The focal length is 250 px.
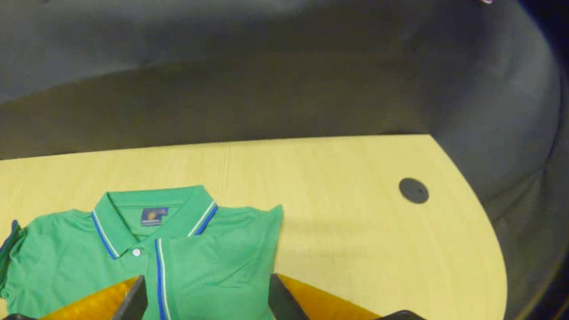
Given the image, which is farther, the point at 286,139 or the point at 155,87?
the point at 286,139

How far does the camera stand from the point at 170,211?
11.73 inches

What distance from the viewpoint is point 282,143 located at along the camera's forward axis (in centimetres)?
42.7

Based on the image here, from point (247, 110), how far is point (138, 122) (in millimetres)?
175

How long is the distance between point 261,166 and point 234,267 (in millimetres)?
185

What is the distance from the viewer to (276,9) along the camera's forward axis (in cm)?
23.7

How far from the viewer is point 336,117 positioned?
397 mm

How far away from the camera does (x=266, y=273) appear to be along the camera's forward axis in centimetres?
24.7

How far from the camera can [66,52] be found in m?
0.207

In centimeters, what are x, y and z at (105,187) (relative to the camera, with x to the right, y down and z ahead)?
(-28.0, 4.8, 31.6)

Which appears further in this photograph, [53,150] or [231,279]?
[53,150]

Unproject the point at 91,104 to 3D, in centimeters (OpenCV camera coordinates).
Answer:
(-28.3, -10.4, 28.4)

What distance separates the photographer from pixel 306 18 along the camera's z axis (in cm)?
25.0

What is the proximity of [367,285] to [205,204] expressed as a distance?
0.240 m

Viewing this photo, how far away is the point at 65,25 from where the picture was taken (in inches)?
7.14

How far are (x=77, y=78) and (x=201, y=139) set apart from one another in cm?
23.4

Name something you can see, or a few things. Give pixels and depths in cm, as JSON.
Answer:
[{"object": "black cloth wall", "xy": [214, 79], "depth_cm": 30.3}, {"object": "light wooden table", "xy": [368, 234], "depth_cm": 29.7}, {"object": "green polo shirt", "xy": [190, 296], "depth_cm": 21.2}]

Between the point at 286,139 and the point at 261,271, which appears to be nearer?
the point at 261,271
